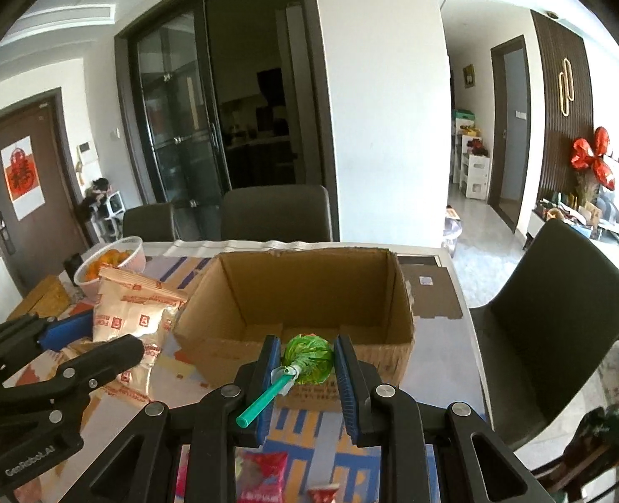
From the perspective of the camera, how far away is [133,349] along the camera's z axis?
102 millimetres

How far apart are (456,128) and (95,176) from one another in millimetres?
4426

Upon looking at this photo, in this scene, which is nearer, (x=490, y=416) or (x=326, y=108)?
(x=490, y=416)

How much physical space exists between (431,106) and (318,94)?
0.552 m

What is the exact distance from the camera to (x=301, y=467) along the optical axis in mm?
215

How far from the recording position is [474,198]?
291.8 centimetres

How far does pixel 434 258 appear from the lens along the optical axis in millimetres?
552

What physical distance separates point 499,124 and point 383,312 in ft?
11.167

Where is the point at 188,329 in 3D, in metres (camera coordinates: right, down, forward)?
(-0.132, 0.083, 0.249)

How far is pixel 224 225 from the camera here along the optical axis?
832mm

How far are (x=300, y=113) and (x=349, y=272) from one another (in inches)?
53.03

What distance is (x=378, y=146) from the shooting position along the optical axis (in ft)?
3.883

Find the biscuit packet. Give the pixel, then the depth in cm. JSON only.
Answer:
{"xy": [132, 315], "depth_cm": 11.7}

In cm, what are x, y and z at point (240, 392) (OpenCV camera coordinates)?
(-2.2, 4.4, 7.1)

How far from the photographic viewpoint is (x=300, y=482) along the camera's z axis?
0.198 metres

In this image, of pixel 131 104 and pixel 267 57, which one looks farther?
pixel 267 57

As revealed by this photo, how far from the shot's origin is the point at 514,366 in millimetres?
470

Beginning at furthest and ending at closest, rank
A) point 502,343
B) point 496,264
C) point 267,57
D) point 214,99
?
1. point 267,57
2. point 496,264
3. point 214,99
4. point 502,343

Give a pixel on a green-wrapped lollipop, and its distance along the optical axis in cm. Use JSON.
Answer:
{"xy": [308, 356], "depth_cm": 11.0}
